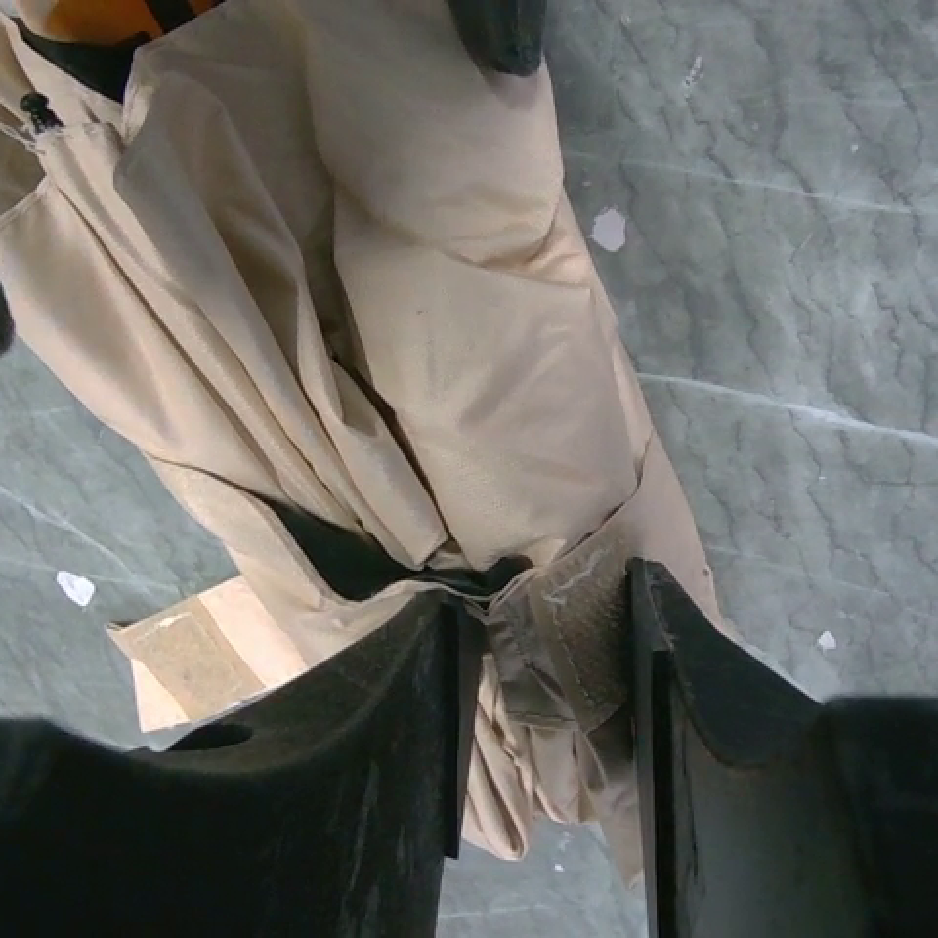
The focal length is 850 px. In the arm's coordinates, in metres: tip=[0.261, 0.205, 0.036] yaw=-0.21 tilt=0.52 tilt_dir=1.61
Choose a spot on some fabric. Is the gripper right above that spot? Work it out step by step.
Fabric: at (280, 239)
Going straight down, the gripper lands at: (565, 571)
Error right in the picture ~ -0.034 m
Error up in the picture ~ 0.058 m
Picture right, in the arm's axes = (cos(yaw), sin(yaw)) = (cos(-0.21), sin(-0.21)) = (0.978, -0.208)
Picture up, in the arm's axes = (-sin(yaw), cos(yaw)) = (0.208, 0.978)
Move = error right * picture right + error up * picture up = -0.034 * (0.978, -0.208) + 0.058 * (0.208, 0.978) = (-0.021, 0.064) m
New position = tip + move = (0.261, 0.205) + (-0.021, 0.064) = (0.240, 0.269) m
Length of the move = sqrt((-0.021)**2 + 0.064**2) = 0.067 m
Lined up (within 0.02 m)? 0.067 >= 0.02, so no
